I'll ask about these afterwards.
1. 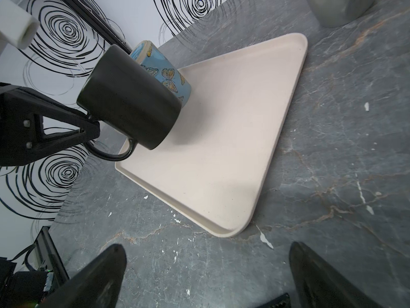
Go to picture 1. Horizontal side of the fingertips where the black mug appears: left
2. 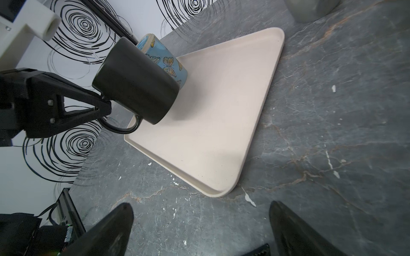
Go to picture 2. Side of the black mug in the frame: left.
